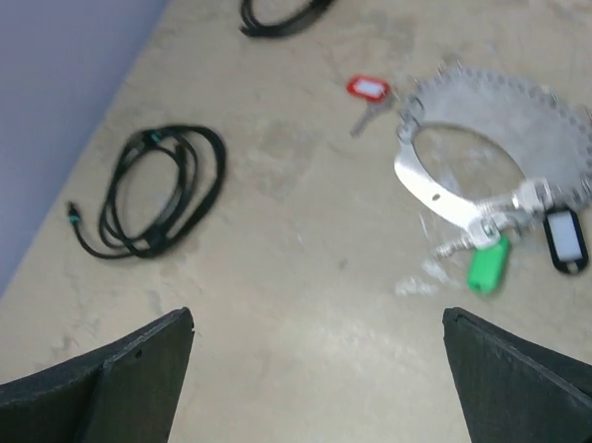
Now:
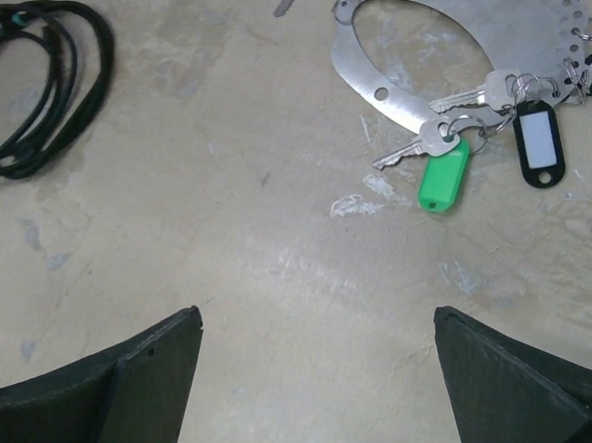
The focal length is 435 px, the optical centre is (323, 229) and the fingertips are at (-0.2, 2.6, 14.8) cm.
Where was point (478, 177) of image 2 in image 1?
[517, 266]
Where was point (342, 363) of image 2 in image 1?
[405, 418]
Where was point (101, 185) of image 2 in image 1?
[211, 264]
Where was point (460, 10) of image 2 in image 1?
[498, 134]
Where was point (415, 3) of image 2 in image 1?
[463, 129]
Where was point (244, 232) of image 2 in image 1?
[325, 306]
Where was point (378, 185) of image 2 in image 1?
[434, 270]
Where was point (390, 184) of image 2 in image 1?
[444, 269]
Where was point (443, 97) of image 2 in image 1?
[485, 198]
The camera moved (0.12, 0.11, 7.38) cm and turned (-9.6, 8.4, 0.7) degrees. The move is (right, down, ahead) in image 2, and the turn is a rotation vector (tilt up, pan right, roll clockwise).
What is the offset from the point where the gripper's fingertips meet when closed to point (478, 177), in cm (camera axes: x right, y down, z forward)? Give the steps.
In image 1: (517, 266)
Lens distortion: small
Corrected for the turn = (517, 266) rotated by (9.6, -8.4, -0.7) degrees = (445, 191)
Disparity in x = 445 - 478 = -33 px
Pixels from centre = 445 - 323 = 122 px
Depth = (focal length * move right - pixels from centre * move ahead) / disparity = (435 * 0.12 - 122 * 7.38) / (-33) = (52.2 - 900.36) / (-33) = -848.16 / (-33) = 25.7 cm
Right of the camera = (x - centre x) * depth / focal length = (478 - 323) * 25.7 / 435 = 9.2 cm
Down from the camera = (y - centre y) * depth / focal length = (177 - 229) * 25.7 / 435 = -3.1 cm
Offset = (right, down, depth) - fingertips = (9.2, -3.1, 25.7) - (-0.2, 2.6, 14.8) = (9.4, -5.7, 10.9) cm
Is that point where the fingertips would close? no
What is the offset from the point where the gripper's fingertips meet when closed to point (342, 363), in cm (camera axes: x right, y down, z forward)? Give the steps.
In image 1: (405, 418)
Lens distortion: small
Corrected for the turn = (405, 418) rotated by (9.6, -8.4, -0.7) degrees = (339, 334)
Disparity in y = 334 - 363 = -29 px
Pixels from centre = 334 - 229 = 105 px
Depth = (focal length * move down - pixels from centre * move ahead) / disparity = (435 * 0.11 - 105 * 7.38) / (-29) = (47.85 - 774.9) / (-29) = -727.05 / (-29) = 25.1 cm
Right of the camera = (x - centre x) * depth / focal length = (342 - 323) * 25.1 / 435 = 1.1 cm
Down from the camera = (y - centre y) * depth / focal length = (363 - 229) * 25.1 / 435 = 7.7 cm
Offset = (right, down, depth) - fingertips = (1.1, 7.7, 25.1) - (-0.2, 2.6, 14.8) = (1.3, 5.1, 10.3) cm
Is that point where the fingertips would close? no
